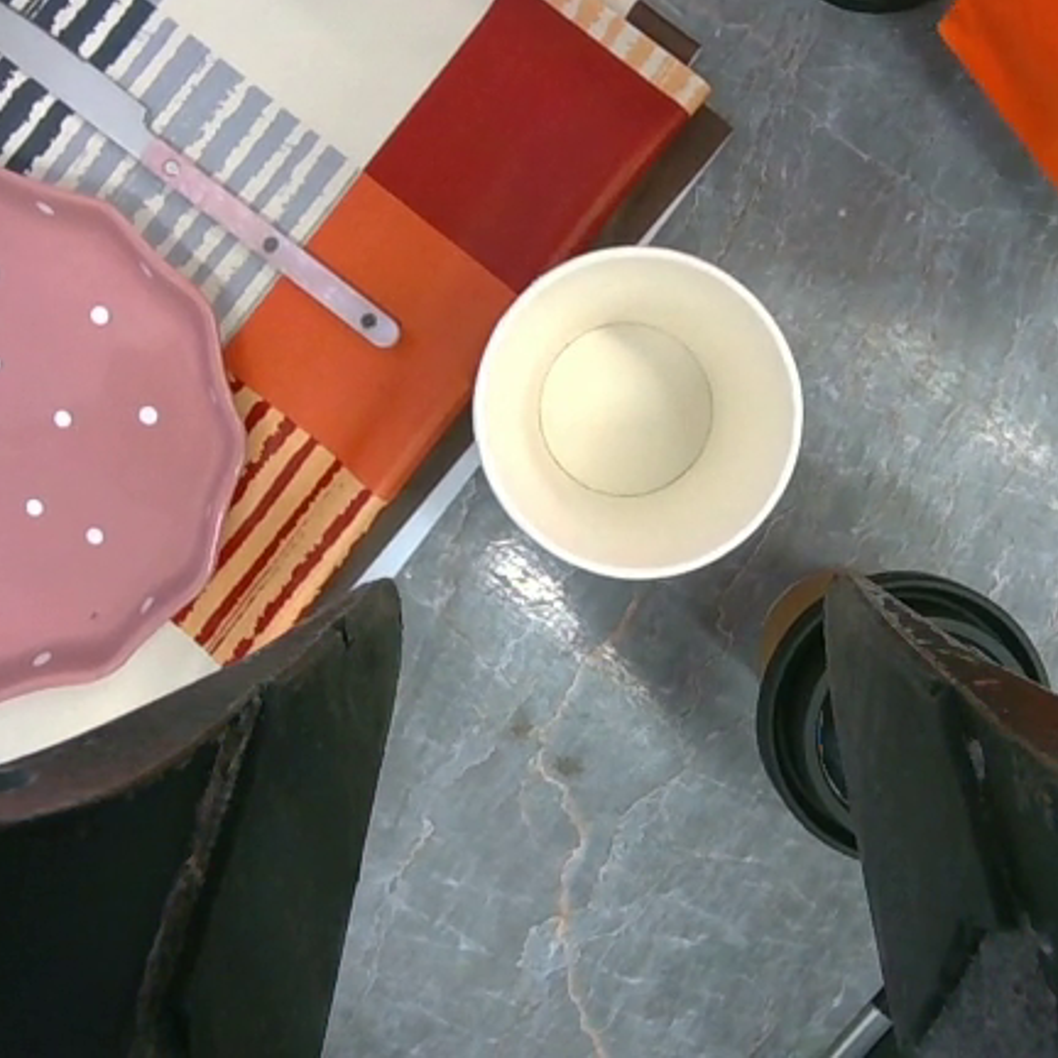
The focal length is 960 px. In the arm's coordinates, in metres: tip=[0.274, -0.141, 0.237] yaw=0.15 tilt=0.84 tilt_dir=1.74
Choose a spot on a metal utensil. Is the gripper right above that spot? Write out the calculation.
Metal utensil: at (94, 96)
Where the gripper would land: (623, 509)
Gap right in the picture ≈ -0.199 m
Gap up in the picture ≈ 0.153 m
Picture right, in the arm's axes = (cos(yaw), sin(yaw)) = (cos(0.15), sin(0.15)) = (0.989, 0.149)
Picture up, in the arm's axes = (-sin(yaw), cos(yaw)) = (-0.149, 0.989)
Move = gap right * picture right + gap up * picture up = -0.199 * (0.989, 0.149) + 0.153 * (-0.149, 0.989) = (-0.220, 0.122) m
Target = tip + move = (0.274, -0.141) + (-0.220, 0.122) = (0.054, -0.019) m
Distance to move = sqrt((-0.220)^2 + 0.122^2) = 0.252 m
Lined up (within 0.02 m)? 0.252 >= 0.02, so no
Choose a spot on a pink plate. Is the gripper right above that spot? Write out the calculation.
Pink plate: at (33, 434)
Where the gripper would land: (623, 509)
Gap right in the picture ≈ -0.223 m
Gap up in the picture ≈ 0.026 m
Picture right, in the arm's axes = (cos(yaw), sin(yaw)) = (cos(0.15), sin(0.15)) = (0.989, 0.149)
Picture up, in the arm's axes = (-sin(yaw), cos(yaw)) = (-0.149, 0.989)
Move = gap right * picture right + gap up * picture up = -0.223 * (0.989, 0.149) + 0.026 * (-0.149, 0.989) = (-0.224, -0.008) m
Target = tip + move = (0.274, -0.141) + (-0.224, -0.008) = (0.050, -0.149) m
Distance to move = sqrt((-0.224)^2 + (-0.008)^2) = 0.224 m
Lined up (within 0.02 m)? 0.224 >= 0.02, so no
